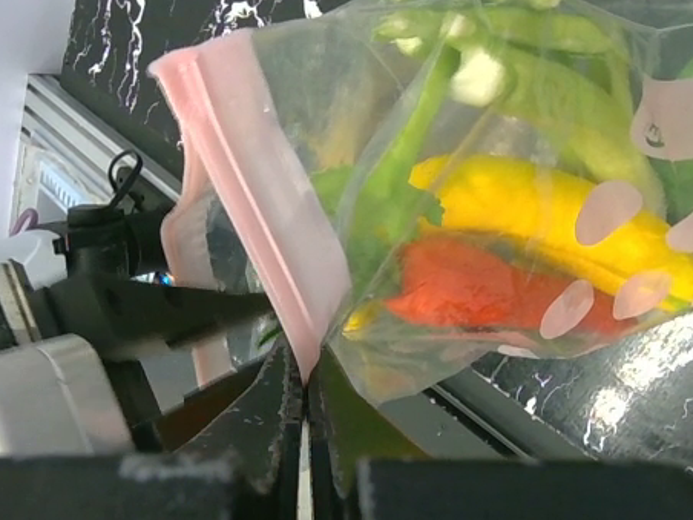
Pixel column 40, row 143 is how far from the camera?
~0.742 meters

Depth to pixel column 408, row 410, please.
~0.497 meters

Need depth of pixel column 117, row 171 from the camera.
~0.659 meters

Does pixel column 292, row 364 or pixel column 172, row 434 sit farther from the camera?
Pixel column 172, row 434

